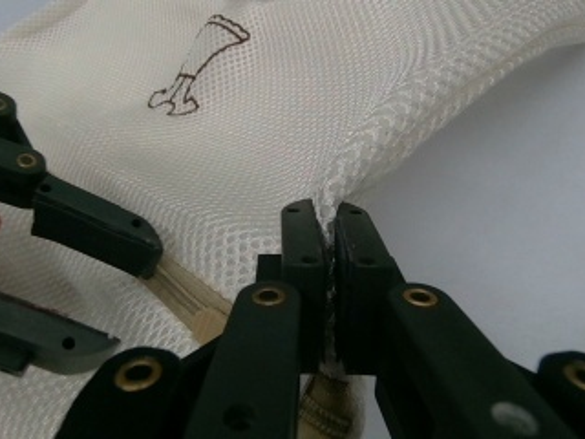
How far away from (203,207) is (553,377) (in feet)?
0.459

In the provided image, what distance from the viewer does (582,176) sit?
177 millimetres

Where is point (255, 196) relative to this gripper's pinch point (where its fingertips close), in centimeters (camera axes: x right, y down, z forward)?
(-2.4, -1.7, 7.0)

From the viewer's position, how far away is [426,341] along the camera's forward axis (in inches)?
2.33

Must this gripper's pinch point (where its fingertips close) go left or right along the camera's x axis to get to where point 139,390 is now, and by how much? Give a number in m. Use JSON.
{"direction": "left", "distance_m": 0.028}

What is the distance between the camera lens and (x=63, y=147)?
23.4 centimetres

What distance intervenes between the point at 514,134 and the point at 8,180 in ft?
0.702

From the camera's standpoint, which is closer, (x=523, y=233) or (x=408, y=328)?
(x=408, y=328)

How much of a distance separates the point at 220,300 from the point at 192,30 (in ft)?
0.714

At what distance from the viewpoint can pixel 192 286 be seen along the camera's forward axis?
0.137 metres

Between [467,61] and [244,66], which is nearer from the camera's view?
[467,61]

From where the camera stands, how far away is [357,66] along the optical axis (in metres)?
0.199

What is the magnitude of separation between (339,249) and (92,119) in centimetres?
22.0

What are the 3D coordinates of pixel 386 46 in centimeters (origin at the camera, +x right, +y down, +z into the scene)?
(4.5, -8.4, 19.2)

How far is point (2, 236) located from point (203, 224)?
94mm

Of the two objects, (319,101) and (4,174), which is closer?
(4,174)

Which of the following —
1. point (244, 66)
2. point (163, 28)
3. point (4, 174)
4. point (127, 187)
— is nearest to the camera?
point (4, 174)

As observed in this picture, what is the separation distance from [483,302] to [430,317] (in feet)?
0.331

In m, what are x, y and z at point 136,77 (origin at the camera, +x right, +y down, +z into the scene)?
(-0.106, -0.096, 0.267)

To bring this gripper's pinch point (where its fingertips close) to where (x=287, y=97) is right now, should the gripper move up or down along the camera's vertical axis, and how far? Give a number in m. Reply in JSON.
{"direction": "up", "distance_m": 0.072}

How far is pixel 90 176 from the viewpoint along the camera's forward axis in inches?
8.32

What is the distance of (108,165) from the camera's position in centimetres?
21.4

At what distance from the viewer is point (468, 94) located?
0.136 metres

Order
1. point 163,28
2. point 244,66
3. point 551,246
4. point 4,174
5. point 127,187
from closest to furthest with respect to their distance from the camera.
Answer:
point 4,174, point 551,246, point 127,187, point 244,66, point 163,28

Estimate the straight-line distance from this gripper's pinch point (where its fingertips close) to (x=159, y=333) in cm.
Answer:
6.6

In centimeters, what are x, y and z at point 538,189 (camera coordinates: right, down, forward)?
(10.9, -1.3, 17.6)

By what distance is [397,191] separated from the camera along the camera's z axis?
184 mm
